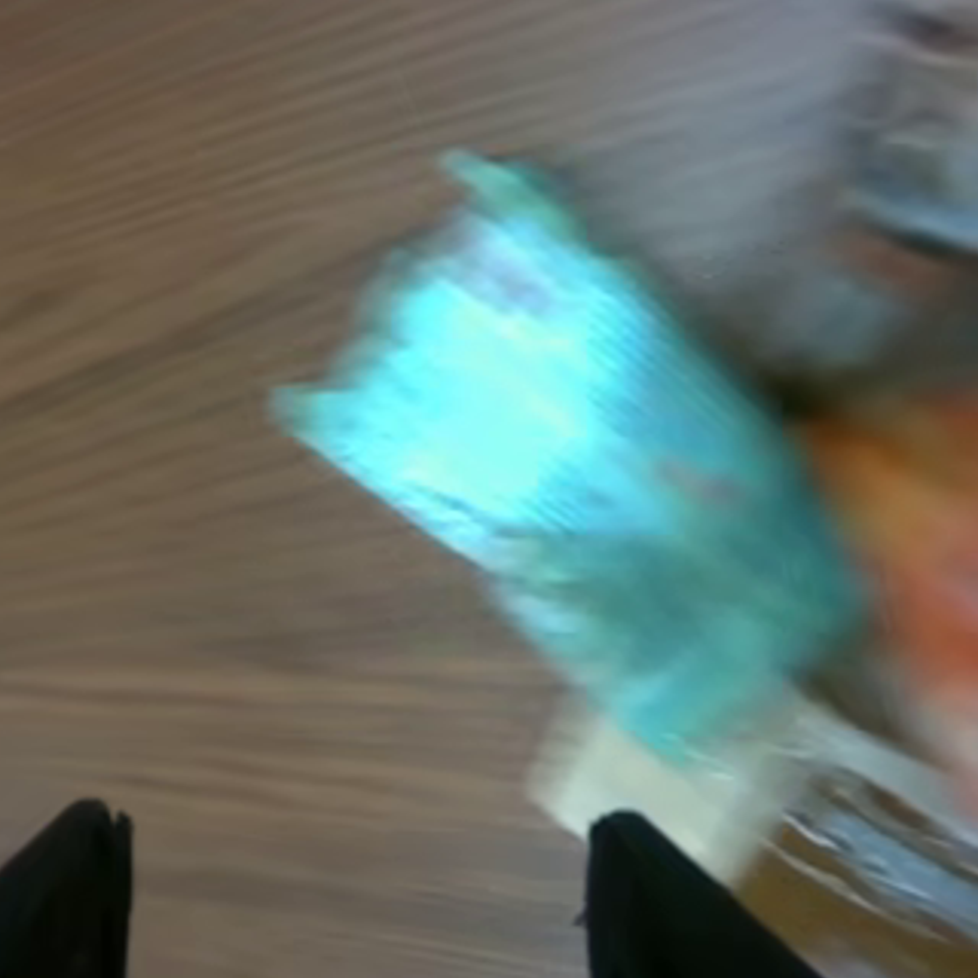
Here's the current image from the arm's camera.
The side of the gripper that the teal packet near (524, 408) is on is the right.
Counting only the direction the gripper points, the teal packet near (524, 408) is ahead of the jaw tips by 13.3 centimetres.
